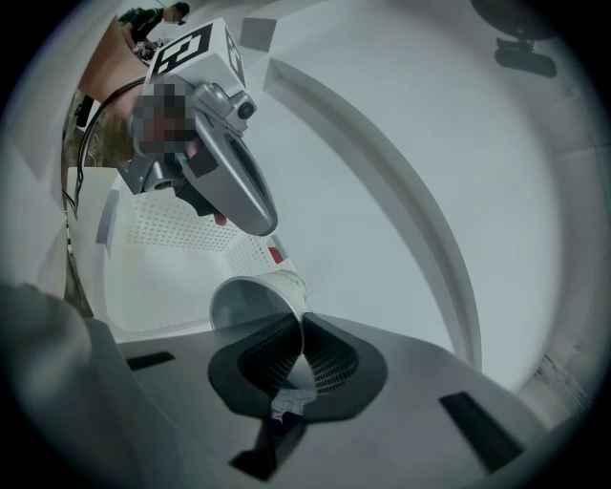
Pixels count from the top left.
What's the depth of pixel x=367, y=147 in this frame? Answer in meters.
0.583 m
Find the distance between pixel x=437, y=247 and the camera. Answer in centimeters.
57.8 cm
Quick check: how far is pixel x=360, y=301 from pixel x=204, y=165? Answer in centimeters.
81.4 cm
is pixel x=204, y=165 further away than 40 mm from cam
yep
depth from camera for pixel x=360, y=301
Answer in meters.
0.710 m
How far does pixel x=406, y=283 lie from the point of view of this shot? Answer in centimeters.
64.2 cm
